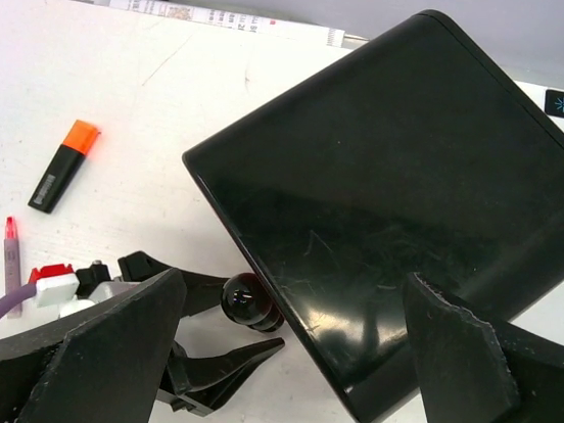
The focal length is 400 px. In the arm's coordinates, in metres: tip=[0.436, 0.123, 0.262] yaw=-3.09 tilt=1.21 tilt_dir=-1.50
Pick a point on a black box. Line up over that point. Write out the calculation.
Black box: at (421, 170)
Going straight down, the gripper lands at: (299, 305)
Gap right in the image ≈ 0.067 m
Gap up in the image ≈ 0.075 m
Image right, in the arm's axes = (cos(yaw), sin(yaw)) = (cos(-3.09), sin(-3.09)) = (-0.999, -0.052)
Image up, in the arm's axes = (-sin(yaw), cos(yaw)) = (0.052, -0.999)
Move = gap right × image right + gap up × image up = 0.067 × (-0.999, -0.052) + 0.075 × (0.052, -0.999) = (-0.063, -0.078) m
Target = tip + move = (0.436, 0.123) + (-0.063, -0.078) = (0.373, 0.045) m
Length of the move = √((-0.063)² + (-0.078)²) = 0.100 m
Lined up before moving (within 0.02 m)? 0.100 ≥ 0.02, so no
